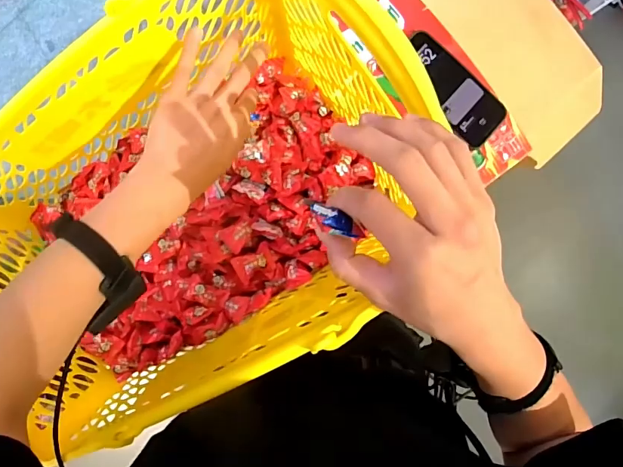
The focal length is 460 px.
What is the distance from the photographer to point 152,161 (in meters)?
0.364

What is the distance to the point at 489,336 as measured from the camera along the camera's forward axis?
277 millimetres

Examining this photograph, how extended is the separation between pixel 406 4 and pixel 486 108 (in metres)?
0.164

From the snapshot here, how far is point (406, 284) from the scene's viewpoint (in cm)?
24.8

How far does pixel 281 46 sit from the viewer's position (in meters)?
0.512

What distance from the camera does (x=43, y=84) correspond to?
1.080 ft

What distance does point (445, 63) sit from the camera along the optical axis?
533mm

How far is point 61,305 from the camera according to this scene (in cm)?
29.4

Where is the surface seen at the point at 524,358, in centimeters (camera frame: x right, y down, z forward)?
(16.1, 8.9, 30.9)

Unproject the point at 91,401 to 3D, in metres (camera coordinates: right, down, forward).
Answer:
(-0.239, 0.189, 0.447)

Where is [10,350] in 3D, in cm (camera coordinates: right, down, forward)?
(-19.7, 7.9, 25.3)

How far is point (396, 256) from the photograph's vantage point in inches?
9.54

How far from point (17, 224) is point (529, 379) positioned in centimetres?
56.3

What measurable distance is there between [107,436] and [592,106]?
0.870 metres

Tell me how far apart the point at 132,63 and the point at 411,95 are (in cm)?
25.2

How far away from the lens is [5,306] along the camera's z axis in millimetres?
272
